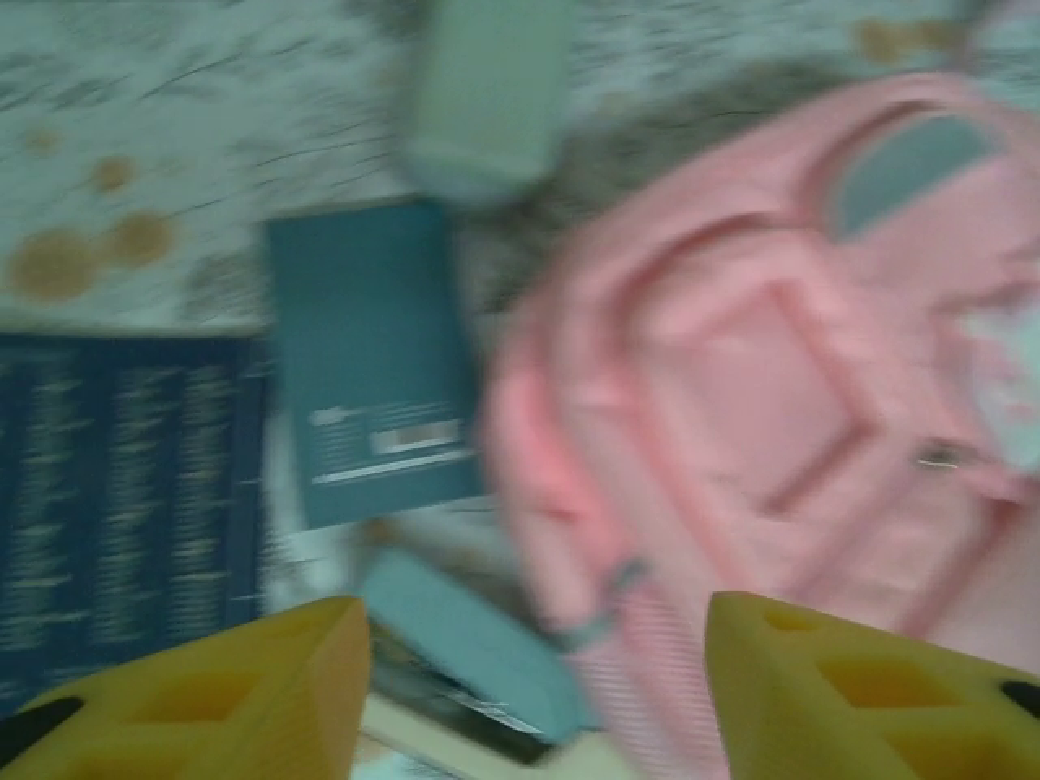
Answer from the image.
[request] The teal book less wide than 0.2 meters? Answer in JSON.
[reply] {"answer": true}
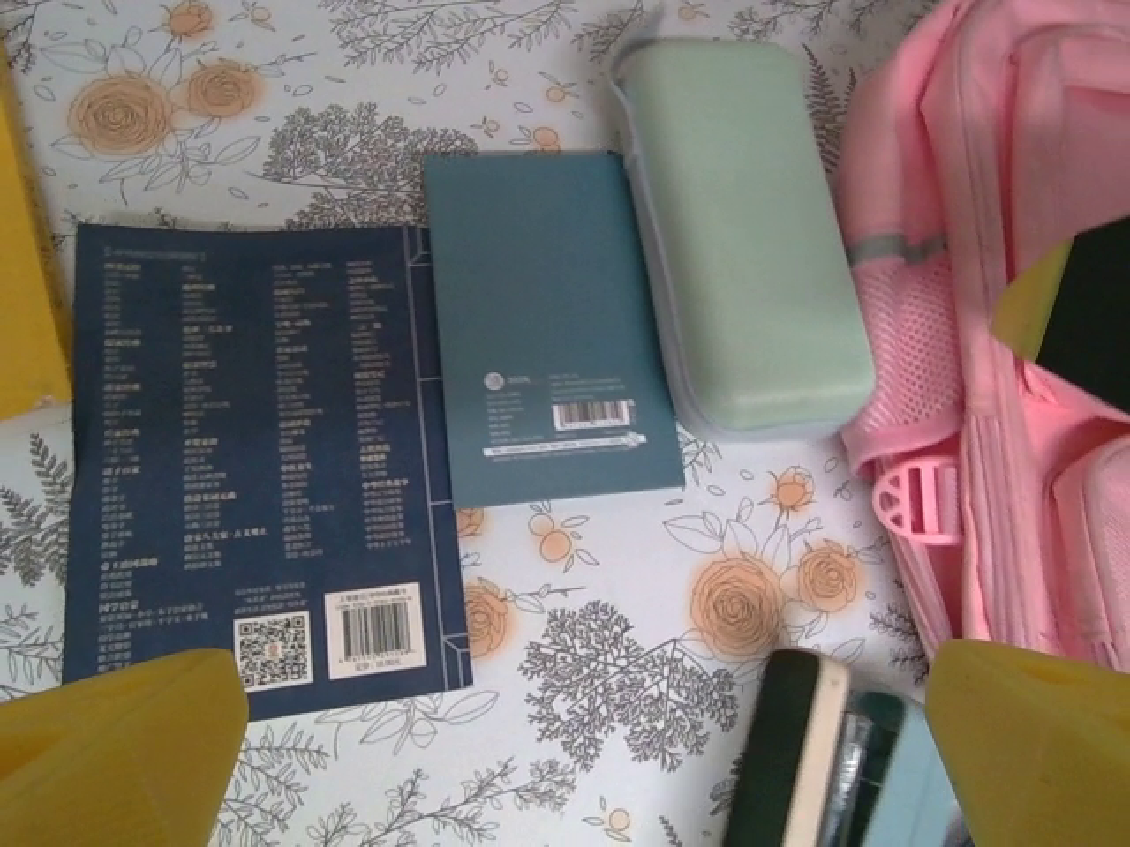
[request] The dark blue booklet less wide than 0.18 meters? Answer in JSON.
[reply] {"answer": true}
